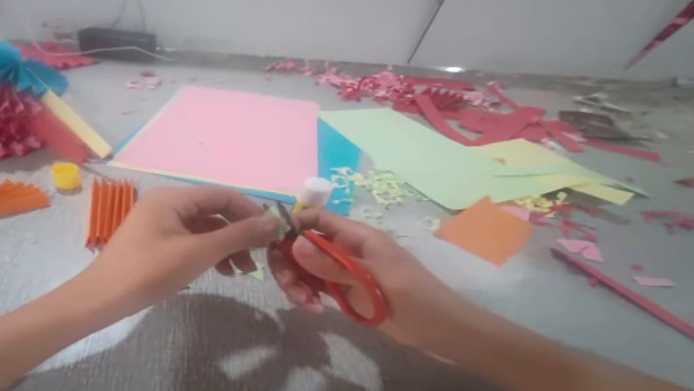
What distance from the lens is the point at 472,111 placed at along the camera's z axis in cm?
81.2

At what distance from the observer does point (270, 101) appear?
677mm

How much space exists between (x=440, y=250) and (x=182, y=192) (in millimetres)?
288

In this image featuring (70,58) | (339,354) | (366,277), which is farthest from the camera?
(70,58)

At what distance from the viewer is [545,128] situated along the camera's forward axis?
2.640 feet

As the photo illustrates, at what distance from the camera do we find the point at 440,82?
90.8 cm

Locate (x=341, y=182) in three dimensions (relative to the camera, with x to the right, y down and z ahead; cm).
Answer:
(-0.9, -1.8, 49.3)

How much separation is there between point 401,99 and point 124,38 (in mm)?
505

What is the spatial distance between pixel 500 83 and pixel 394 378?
0.88m

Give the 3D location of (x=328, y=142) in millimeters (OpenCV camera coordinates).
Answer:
(-29, -94, 593)

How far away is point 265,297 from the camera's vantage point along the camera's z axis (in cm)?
31.8

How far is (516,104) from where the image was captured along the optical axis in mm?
908

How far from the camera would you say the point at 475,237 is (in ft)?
1.55

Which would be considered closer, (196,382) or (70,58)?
(196,382)

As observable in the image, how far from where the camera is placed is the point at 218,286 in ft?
1.03

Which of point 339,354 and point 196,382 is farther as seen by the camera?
point 339,354

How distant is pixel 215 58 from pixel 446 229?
642 millimetres

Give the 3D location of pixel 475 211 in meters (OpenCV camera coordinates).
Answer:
(0.127, 0.025, 0.510)

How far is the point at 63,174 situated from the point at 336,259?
1.017ft

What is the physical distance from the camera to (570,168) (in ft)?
2.10

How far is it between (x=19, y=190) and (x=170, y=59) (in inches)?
21.56

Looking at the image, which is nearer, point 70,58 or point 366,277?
point 366,277

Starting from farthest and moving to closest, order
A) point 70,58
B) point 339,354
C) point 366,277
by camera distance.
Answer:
point 70,58, point 339,354, point 366,277
